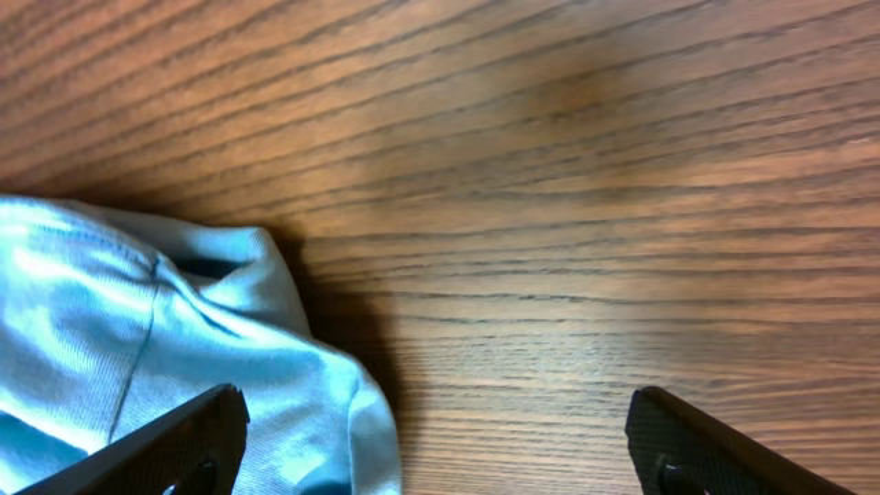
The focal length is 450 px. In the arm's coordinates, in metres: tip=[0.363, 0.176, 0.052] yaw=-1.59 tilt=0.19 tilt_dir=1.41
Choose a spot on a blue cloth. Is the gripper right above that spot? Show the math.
Blue cloth: pixel (151, 310)
Where the gripper would land: (469, 280)
Offset right in the image ≈ -0.098 m
Offset up in the image ≈ -0.005 m
Image right, in the arm's axes = (cos(yaw), sin(yaw)) = (cos(-1.59), sin(-1.59)) = (-0.019, -1.000)
Image up, in the arm's axes = (-sin(yaw), cos(yaw)) = (1.000, -0.019)
Move = offset right · image right + offset up · image up = -0.098 · (-0.019, -1.000) + (-0.005) · (1.000, -0.019) = (-0.003, 0.098) m
New position = tip + move = (0.363, 0.176) + (-0.003, 0.098) = (0.360, 0.274) m
Length of the move = √((-0.003)² + 0.098²) = 0.098 m
Lined up (within 0.02 m)? 0.098 ≥ 0.02, so no
